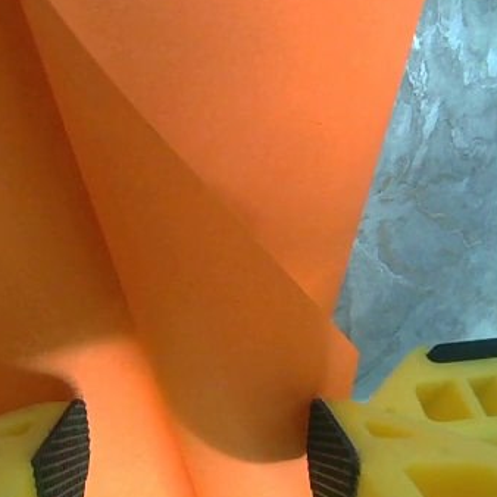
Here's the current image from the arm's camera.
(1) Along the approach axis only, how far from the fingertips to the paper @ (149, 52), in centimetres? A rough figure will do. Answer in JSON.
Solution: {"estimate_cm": 1}
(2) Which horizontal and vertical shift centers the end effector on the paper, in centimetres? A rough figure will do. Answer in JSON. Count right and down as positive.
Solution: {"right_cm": -1, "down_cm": -6}
